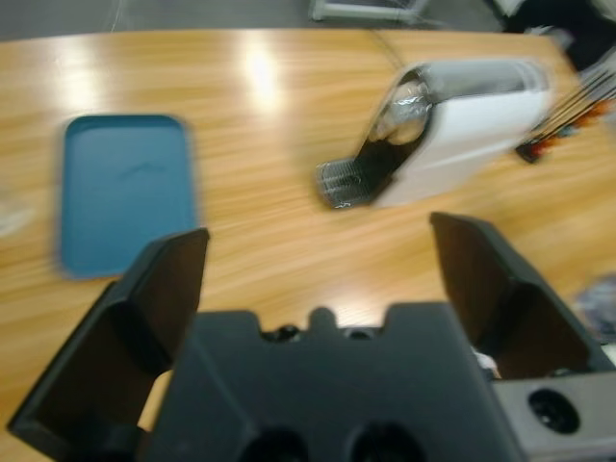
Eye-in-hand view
Query: distance camera point x=531, y=346
Use cm. Use a full sentence.
Result: Along the camera's viewing axis, point x=531, y=346 is 7.2 centimetres out.
Query: how far away is point x=105, y=226 from the camera in this shot
Use cm. Use a full sentence.
Result: From where the picture was taken, point x=105, y=226 is about 37.6 centimetres away.
Query: If you measured straight from point x=105, y=226 to point x=531, y=346 with a ruler, what would you get? Use cm. Use a full sentence.
Result: As the crow flies, point x=105, y=226 to point x=531, y=346 is 45.3 centimetres.
Query: Can you tell how far point x=341, y=148 is from the camera? Use cm. Use a full sentence.
Result: The range from the camera to point x=341, y=148 is 51.7 centimetres.
Query: what depth is point x=353, y=55 at
Use cm. Use a full sentence.
Result: The distance between the lens and point x=353, y=55 is 59.8 centimetres.
Query: What's the camera's distance to point x=99, y=124? Use cm. Use a full sentence.
Result: Measured from the camera, point x=99, y=124 is 41.4 centimetres away.
Query: Which of the two, point x=420, y=103 or point x=501, y=252, is further from the camera? Use a full sentence.
Result: Measured from the camera, the farther of point x=420, y=103 and point x=501, y=252 is point x=420, y=103.
